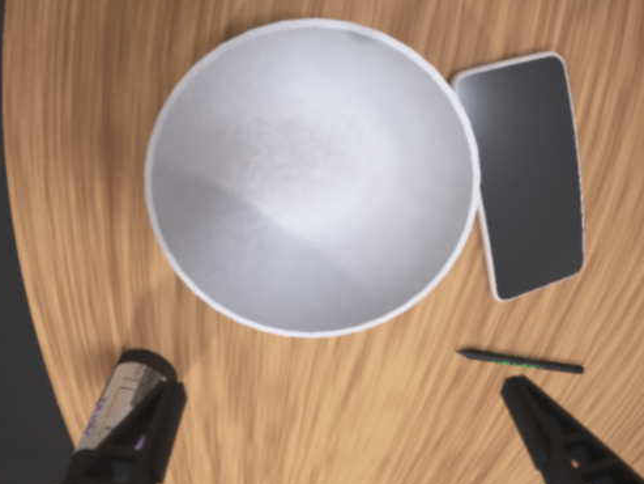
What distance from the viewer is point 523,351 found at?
273mm

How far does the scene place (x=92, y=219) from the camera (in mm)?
218

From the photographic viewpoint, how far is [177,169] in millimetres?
177

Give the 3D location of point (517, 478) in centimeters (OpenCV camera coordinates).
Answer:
(20.6, 24.2, 35.2)

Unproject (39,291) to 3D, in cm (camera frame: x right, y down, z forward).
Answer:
(-19.2, 3.0, 23.7)

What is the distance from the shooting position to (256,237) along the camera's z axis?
0.215 meters

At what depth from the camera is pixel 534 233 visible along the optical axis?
22.3 centimetres

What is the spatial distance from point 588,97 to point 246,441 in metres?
0.340

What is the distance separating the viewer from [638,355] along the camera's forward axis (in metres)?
0.286

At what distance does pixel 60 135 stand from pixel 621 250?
36.1 centimetres

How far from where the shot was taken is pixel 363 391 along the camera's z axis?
0.281 meters

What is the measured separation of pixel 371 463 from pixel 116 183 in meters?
0.294

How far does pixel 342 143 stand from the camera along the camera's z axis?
203 millimetres

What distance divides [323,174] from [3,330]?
156.0 cm
